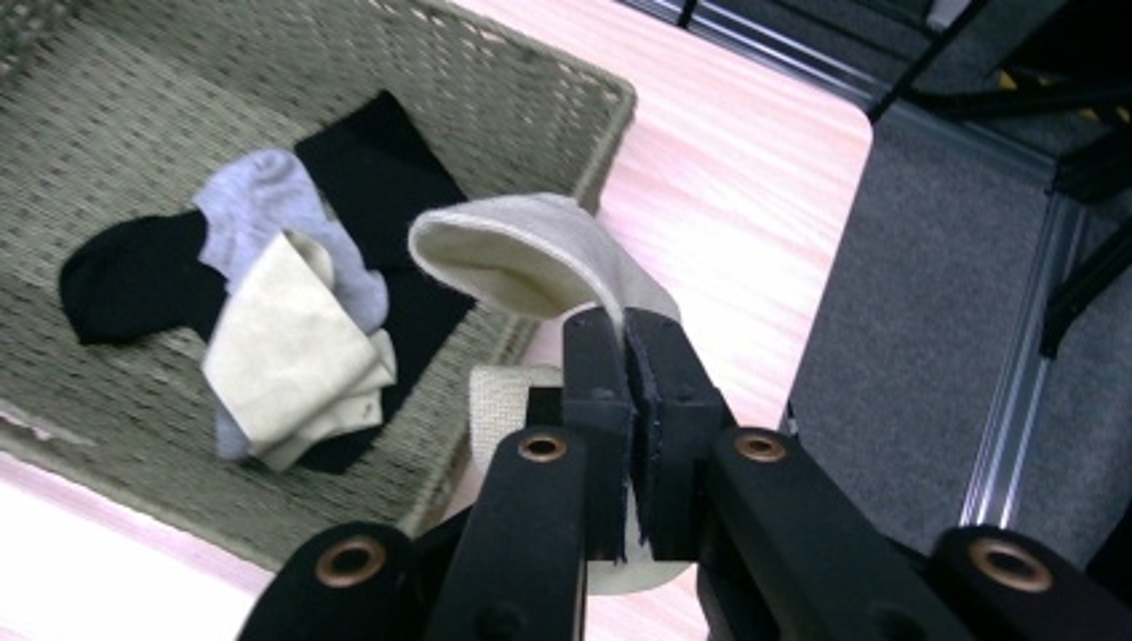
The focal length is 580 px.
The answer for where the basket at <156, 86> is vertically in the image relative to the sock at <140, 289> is up.
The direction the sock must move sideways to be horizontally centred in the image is right.
